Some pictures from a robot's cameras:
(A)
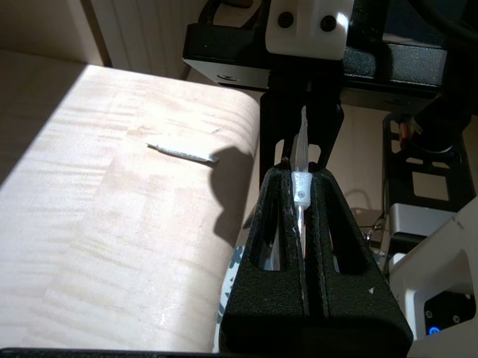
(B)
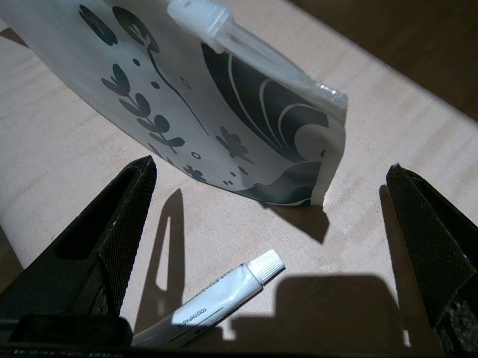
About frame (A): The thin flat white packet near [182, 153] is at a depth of 13.0 in.
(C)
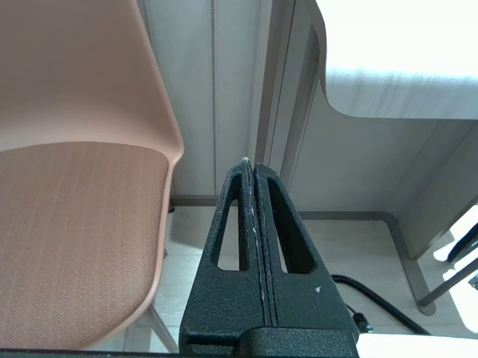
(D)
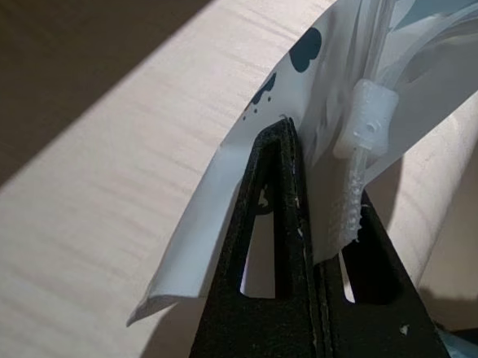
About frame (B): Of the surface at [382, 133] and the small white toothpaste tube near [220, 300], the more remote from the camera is the surface at [382, 133].
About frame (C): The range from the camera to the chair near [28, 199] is 17.9 in.
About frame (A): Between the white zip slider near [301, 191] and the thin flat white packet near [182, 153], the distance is 9.3 in.
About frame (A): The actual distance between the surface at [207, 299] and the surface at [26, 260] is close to 5.8 in.
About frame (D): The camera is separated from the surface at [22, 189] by 10.7 in.
